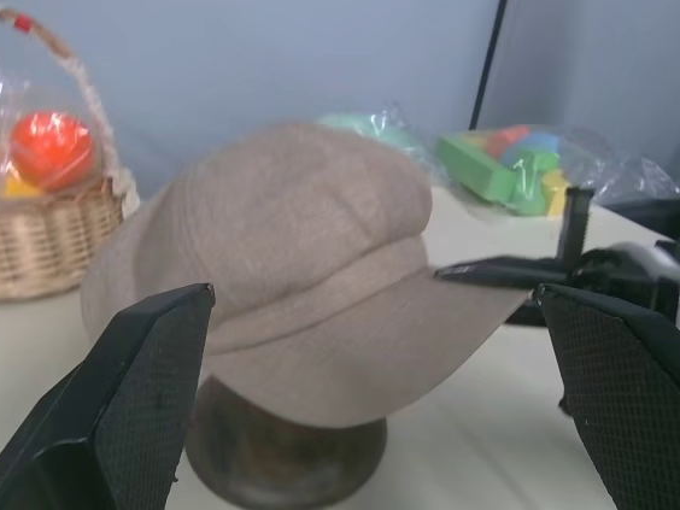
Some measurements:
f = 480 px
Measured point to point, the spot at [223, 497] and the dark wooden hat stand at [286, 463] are 0.046 meters apart.
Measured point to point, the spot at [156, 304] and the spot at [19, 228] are 0.448 meters apart.
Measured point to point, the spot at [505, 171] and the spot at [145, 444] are 0.710 meters apart.
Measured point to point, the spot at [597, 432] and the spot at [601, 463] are 0.005 meters apart.
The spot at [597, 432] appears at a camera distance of 0.083 meters.
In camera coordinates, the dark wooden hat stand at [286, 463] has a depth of 0.318 meters.
